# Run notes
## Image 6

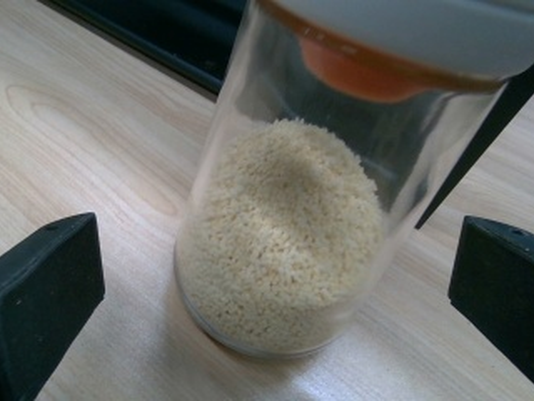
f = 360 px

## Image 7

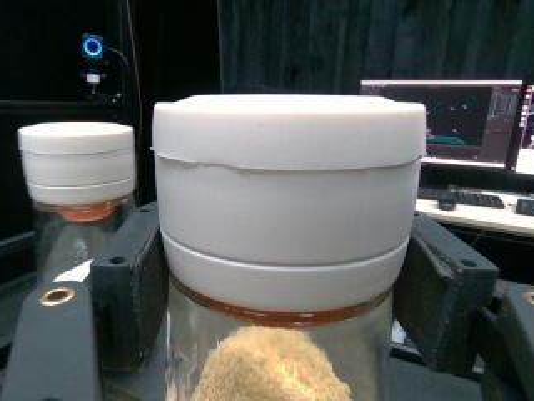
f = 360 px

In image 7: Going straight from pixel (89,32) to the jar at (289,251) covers 140 cm.
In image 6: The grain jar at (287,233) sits 6 cm from the camera.
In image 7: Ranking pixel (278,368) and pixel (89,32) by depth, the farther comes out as pixel (89,32).
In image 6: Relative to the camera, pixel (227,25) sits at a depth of 18 cm.
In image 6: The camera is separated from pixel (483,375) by 9 cm.
